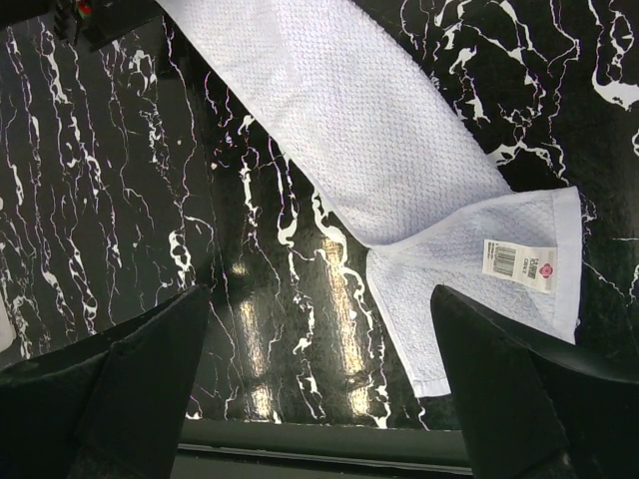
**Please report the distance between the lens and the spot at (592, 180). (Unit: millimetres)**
About 260 millimetres from the camera.

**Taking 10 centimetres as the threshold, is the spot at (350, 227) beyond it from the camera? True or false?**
True

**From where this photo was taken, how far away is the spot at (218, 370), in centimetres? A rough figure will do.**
40 centimetres or so.

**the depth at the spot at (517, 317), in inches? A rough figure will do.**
Depth: 11 inches.

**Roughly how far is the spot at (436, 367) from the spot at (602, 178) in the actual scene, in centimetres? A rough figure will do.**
Around 18 centimetres, point to point.

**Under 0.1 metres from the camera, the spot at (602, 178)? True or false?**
False

